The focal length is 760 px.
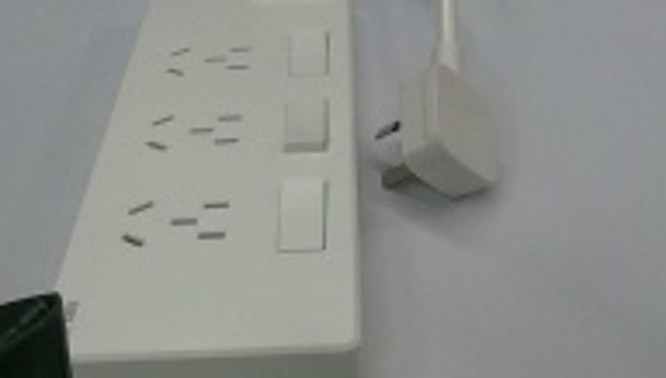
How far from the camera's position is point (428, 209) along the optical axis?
259 mm

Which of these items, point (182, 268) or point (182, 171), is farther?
point (182, 171)

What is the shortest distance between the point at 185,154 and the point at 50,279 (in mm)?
60

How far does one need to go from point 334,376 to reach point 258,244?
4.5 centimetres

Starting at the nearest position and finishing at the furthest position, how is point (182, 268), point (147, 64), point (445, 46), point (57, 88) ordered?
point (182, 268) < point (445, 46) < point (147, 64) < point (57, 88)

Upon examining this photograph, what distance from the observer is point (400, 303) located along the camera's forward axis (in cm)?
22.9

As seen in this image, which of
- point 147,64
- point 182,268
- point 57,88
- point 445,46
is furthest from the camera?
point 57,88

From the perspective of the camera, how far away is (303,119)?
258 millimetres

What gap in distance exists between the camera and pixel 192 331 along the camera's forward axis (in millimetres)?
196

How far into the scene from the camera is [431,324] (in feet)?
0.729

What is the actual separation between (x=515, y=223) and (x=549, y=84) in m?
0.084

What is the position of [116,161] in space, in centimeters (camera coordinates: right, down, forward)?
(-7.1, -0.9, 25.2)

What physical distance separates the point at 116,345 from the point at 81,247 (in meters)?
0.041

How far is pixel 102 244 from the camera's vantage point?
22.3 centimetres

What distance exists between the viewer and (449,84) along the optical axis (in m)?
0.252

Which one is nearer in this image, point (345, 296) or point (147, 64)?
point (345, 296)

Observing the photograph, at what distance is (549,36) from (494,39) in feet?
0.079

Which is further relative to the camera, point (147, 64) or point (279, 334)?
point (147, 64)

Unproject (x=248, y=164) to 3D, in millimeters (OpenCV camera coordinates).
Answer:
(-27, -7, 245)

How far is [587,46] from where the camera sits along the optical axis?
32.8 centimetres

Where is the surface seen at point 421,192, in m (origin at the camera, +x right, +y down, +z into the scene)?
(0.031, 0.002, 0.267)

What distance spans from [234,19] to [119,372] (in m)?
0.169

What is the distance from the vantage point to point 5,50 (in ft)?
1.180
